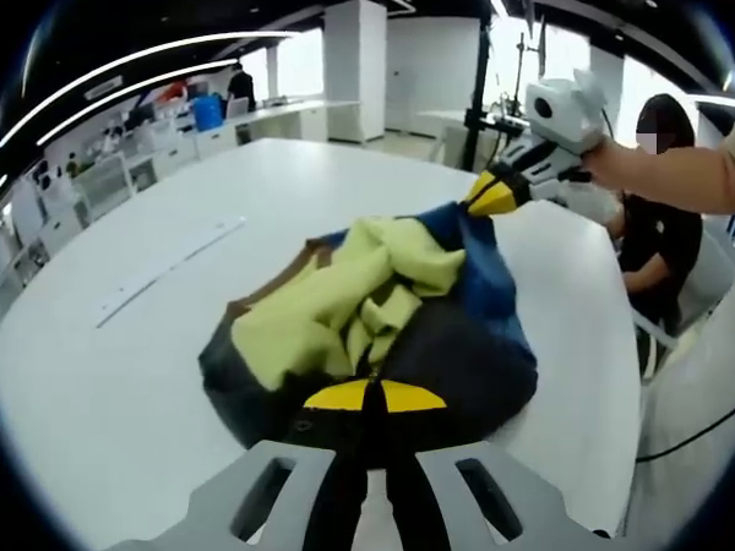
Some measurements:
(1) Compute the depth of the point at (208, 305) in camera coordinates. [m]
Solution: 0.239 meters
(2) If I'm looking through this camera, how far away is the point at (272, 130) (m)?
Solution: 2.671 meters
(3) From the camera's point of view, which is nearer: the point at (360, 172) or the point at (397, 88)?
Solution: the point at (360, 172)
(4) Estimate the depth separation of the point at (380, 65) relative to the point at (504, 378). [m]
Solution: 3.060 meters
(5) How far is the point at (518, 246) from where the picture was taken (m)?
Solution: 0.322 meters
